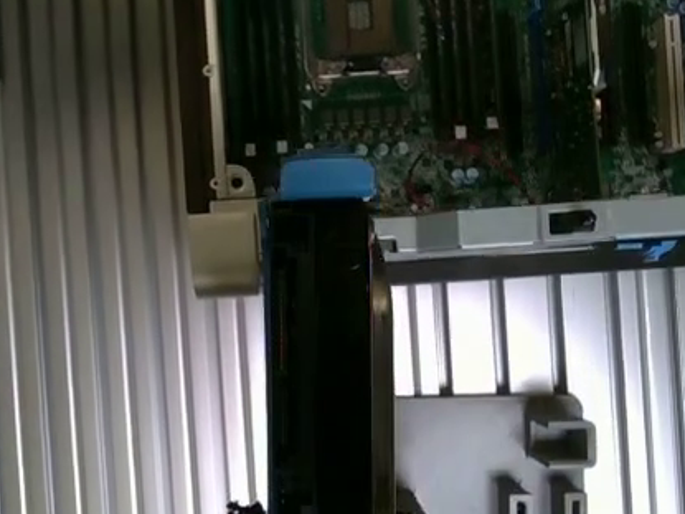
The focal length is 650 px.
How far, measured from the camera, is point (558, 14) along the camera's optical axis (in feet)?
1.36

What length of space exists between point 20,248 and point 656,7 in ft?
1.51

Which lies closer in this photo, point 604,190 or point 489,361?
point 604,190

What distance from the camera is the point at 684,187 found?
45.4 centimetres

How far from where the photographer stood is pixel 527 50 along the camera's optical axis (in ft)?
1.48

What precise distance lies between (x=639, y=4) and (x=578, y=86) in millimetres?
114

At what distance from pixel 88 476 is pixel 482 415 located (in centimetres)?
27.4

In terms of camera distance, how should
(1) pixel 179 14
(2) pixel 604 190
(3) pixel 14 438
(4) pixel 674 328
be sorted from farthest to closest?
(4) pixel 674 328, (3) pixel 14 438, (2) pixel 604 190, (1) pixel 179 14

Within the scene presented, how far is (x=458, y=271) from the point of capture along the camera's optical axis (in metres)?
0.43

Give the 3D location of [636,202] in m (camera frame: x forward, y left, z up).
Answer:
(0.292, -0.124, 0.023)

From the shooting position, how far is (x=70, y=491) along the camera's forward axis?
0.43 metres

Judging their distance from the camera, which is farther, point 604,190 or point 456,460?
point 456,460

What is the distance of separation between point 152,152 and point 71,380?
0.17m

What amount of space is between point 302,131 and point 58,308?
207 millimetres

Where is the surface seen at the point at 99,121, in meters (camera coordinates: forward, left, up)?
(0.441, 0.169, 0.095)

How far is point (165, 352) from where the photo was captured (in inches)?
17.12

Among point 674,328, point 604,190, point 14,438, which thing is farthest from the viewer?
point 674,328

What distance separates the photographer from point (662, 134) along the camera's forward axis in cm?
44.8

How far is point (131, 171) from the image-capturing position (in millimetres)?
440

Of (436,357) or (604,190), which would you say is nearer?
(604,190)

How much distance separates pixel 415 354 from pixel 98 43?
12.10 inches

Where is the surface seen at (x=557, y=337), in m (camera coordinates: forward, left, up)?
(0.453, -0.143, -0.055)

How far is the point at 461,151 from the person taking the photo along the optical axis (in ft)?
1.45
